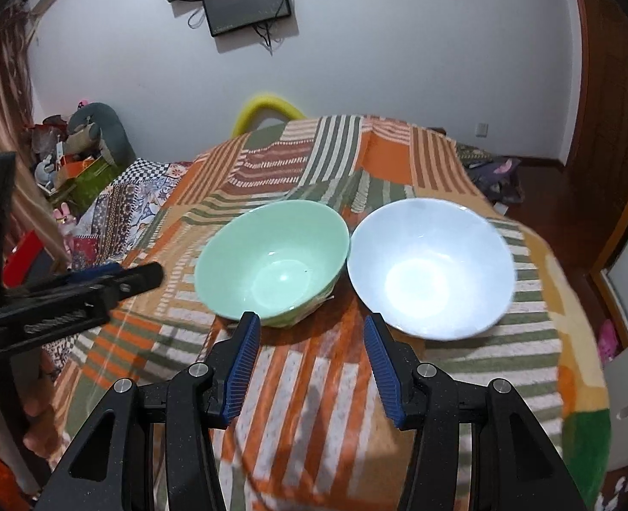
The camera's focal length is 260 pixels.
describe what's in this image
A gripper with blue-padded fingers faces a pale green bowl and a white bowl on a patterned striped cloth, with a cluttered room behind.
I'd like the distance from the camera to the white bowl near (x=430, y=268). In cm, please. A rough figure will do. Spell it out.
twenty-four centimetres
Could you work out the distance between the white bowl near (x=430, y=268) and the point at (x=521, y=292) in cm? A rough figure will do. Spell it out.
ten centimetres
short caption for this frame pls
Two bowls on a striped cloth
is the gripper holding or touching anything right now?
It isn't holding anything; its fingers are open.
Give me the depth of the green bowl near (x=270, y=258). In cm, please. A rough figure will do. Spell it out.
twenty-eight centimetres
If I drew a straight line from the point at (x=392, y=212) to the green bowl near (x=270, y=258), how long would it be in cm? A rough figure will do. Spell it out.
thirteen centimetres
